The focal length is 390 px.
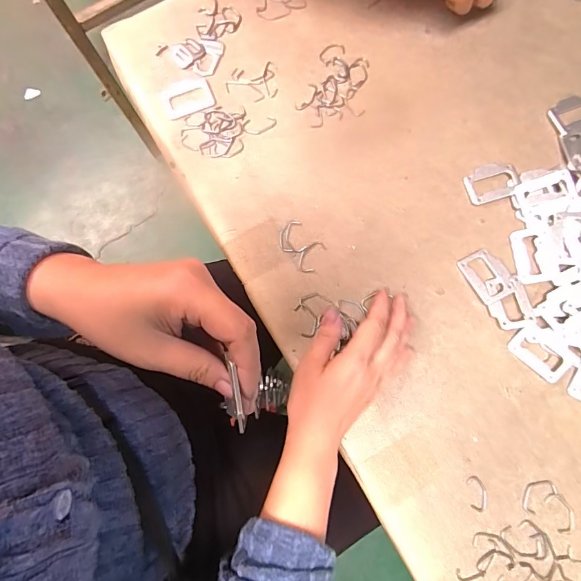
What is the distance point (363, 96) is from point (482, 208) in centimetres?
17.3

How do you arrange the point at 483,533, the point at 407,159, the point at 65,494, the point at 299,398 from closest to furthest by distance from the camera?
the point at 65,494 → the point at 299,398 → the point at 483,533 → the point at 407,159

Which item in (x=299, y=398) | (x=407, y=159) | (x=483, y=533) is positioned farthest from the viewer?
(x=407, y=159)

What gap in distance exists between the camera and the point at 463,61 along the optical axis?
431 millimetres

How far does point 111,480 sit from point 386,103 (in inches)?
16.64

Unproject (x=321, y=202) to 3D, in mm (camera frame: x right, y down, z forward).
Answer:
(31, -89, 401)

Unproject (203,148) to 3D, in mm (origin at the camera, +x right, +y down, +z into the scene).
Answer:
(-90, -147, 409)

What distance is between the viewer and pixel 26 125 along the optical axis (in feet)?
4.329

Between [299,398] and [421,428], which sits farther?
[421,428]

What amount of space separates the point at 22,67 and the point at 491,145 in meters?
1.597

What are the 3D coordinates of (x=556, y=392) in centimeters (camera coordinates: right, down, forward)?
(25.0, 9.6, 37.0)

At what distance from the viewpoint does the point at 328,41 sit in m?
0.433

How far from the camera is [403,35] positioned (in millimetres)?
436

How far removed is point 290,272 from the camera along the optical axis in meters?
0.386

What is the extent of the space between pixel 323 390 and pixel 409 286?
0.144m

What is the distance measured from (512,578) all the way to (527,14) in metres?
0.570

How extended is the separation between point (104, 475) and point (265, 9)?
0.480 meters

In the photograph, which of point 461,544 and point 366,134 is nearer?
point 461,544

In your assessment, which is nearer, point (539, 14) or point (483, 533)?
point (483, 533)

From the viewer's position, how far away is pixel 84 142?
1286mm

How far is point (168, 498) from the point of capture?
298 millimetres

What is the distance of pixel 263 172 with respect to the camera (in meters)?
0.408

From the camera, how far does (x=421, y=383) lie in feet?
1.216
